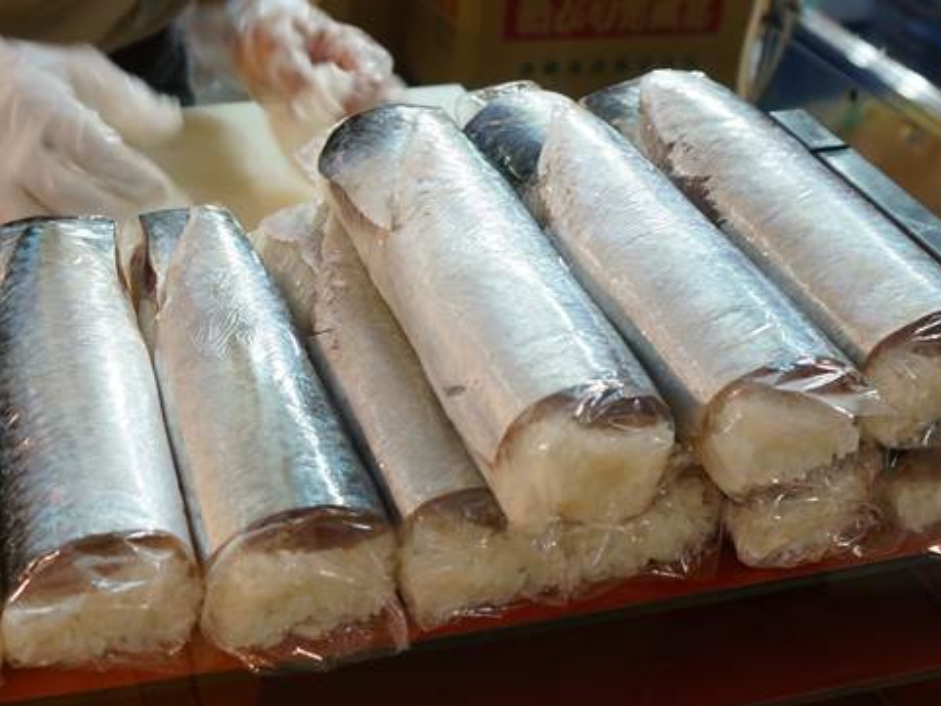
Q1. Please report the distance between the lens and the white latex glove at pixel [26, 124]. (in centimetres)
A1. approximately 98.3 centimetres

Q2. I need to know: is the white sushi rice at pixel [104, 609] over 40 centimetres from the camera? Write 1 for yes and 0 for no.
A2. 1

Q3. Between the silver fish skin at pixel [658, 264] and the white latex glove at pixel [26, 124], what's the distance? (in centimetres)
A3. approximately 37.4 centimetres

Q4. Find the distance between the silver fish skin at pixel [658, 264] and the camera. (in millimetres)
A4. approximately 755 millimetres

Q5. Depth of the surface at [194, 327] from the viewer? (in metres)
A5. approximately 0.774 metres

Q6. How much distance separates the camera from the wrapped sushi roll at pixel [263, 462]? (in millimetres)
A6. approximately 706 millimetres

